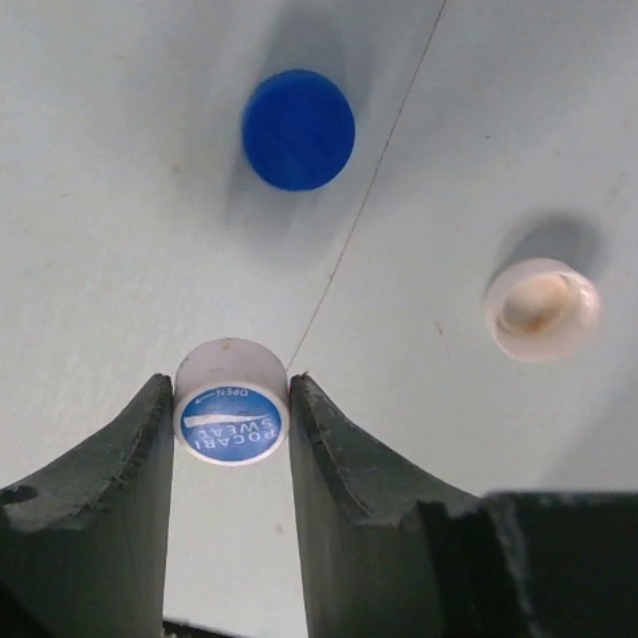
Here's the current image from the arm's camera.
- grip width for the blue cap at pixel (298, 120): 2.9 cm.
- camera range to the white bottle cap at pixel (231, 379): 13.2 cm.
